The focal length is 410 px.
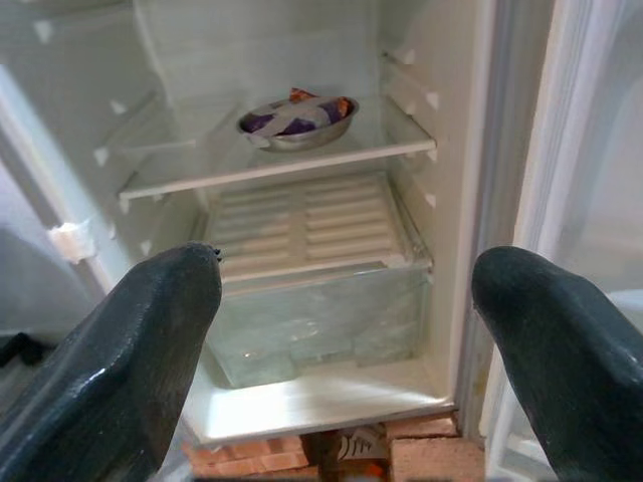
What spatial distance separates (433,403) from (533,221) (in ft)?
1.528

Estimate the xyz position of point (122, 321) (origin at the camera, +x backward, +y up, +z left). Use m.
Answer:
(-0.063, -0.013, 0.031)

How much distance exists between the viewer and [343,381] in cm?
71.0

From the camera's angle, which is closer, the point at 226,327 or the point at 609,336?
the point at 609,336

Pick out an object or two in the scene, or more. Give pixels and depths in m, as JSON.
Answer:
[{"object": "fridge", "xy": [301, 231], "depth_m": 0.655}]

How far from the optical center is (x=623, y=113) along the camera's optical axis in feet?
0.848

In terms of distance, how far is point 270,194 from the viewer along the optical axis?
762mm

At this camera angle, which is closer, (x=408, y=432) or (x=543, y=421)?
(x=543, y=421)

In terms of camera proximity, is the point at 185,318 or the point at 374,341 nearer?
the point at 185,318

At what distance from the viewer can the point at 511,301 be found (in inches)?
3.32

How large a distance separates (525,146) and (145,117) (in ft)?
1.651

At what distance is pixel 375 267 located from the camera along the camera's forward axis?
58.4cm

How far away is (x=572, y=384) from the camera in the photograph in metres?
0.066

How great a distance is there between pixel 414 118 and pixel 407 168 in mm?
91

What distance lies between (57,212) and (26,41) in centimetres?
15.6

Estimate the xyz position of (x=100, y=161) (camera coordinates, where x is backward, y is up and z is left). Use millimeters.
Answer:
(-464, 89, 251)

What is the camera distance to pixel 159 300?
68 mm

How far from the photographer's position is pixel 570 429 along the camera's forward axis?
0.224ft
